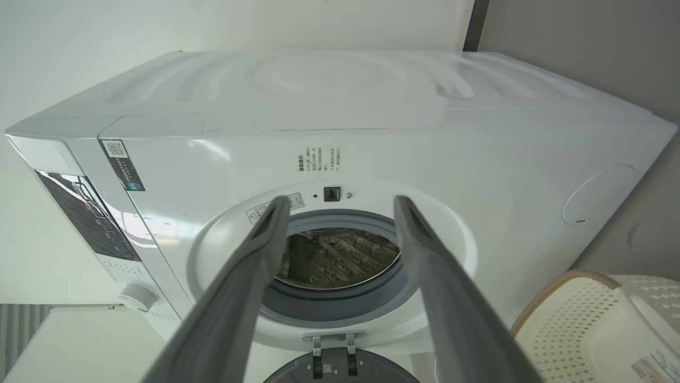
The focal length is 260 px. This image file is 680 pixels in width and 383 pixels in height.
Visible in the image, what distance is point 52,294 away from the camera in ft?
4.073

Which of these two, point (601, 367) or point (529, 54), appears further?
point (529, 54)

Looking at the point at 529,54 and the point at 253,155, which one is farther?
the point at 529,54

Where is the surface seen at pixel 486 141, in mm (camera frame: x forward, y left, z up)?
(297, -171, 55)

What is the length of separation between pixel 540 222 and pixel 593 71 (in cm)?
31.6

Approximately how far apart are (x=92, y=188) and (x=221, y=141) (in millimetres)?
178

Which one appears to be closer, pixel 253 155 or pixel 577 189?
pixel 253 155

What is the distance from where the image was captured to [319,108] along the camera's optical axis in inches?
12.78

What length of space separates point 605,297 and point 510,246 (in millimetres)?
166

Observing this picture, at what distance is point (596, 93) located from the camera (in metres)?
0.423

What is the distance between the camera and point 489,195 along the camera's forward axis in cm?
34.7

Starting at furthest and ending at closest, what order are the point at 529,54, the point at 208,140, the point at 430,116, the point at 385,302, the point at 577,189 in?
the point at 529,54 → the point at 385,302 → the point at 577,189 → the point at 430,116 → the point at 208,140

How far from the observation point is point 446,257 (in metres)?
0.078

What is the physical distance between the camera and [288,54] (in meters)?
0.627

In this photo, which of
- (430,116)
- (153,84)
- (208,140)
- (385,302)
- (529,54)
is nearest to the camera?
(208,140)

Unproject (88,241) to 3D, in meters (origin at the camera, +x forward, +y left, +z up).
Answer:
(0.363, 0.361, -0.076)

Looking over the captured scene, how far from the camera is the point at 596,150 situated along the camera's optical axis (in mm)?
321

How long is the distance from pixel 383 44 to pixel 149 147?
2.378ft

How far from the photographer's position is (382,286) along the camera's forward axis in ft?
1.916

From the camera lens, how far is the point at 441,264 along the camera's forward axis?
76mm

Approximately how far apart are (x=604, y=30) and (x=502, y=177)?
0.376 m

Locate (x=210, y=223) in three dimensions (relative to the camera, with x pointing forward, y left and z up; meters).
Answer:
(0.341, 0.168, -0.045)

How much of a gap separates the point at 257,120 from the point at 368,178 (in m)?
0.143
